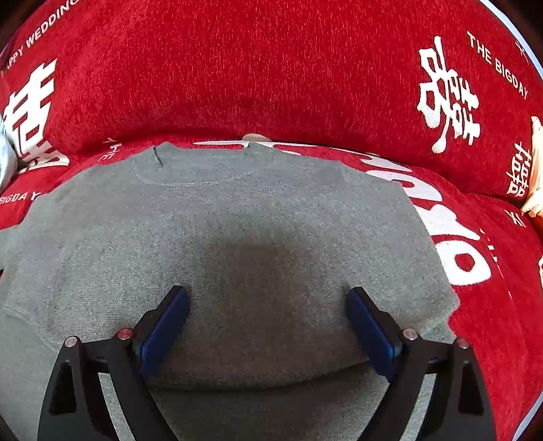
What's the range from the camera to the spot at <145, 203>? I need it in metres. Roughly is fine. 0.17 metres
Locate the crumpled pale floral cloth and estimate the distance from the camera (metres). I can't see the crumpled pale floral cloth here.
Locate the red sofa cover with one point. <272, 64>
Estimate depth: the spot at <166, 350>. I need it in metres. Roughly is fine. 0.07 metres
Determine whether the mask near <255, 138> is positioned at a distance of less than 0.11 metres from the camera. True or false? I can't spot any mask.
